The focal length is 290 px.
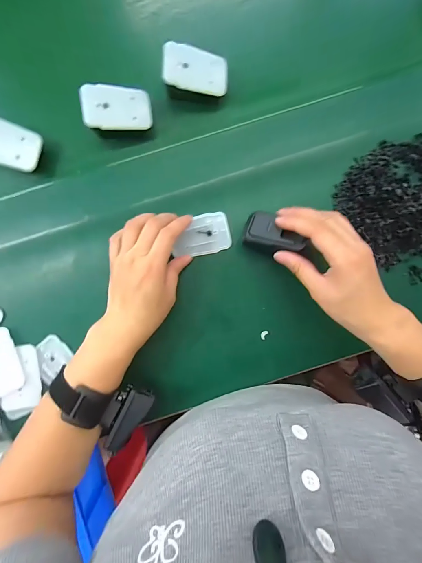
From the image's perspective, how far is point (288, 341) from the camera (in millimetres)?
348

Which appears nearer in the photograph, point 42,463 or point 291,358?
point 42,463

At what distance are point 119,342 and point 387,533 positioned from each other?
0.234 meters

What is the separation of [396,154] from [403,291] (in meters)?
0.161

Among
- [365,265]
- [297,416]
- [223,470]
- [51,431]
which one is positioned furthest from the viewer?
[51,431]

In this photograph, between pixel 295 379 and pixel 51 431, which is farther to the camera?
pixel 295 379

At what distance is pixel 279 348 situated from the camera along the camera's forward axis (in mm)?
351

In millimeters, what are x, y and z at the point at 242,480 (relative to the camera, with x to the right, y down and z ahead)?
(20, 127, 188)

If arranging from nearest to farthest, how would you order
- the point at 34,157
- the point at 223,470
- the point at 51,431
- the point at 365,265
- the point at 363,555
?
the point at 363,555 → the point at 223,470 → the point at 365,265 → the point at 51,431 → the point at 34,157

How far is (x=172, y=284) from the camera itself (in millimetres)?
314

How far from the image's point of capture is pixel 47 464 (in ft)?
0.911

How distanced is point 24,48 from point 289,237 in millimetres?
579

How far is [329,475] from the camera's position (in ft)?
0.619

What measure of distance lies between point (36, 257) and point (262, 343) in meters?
0.281

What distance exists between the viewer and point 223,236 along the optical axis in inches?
13.42

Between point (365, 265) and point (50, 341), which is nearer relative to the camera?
point (365, 265)

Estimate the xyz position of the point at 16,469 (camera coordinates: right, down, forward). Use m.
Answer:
(-0.175, 0.169, 0.264)

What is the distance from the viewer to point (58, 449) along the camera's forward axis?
285 mm

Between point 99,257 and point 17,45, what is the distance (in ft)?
1.472

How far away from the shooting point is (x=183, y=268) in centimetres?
33.3

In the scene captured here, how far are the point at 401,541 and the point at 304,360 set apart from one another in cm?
19.2

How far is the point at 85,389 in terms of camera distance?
273 millimetres

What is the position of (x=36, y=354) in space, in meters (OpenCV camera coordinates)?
(-0.198, 0.083, 0.334)
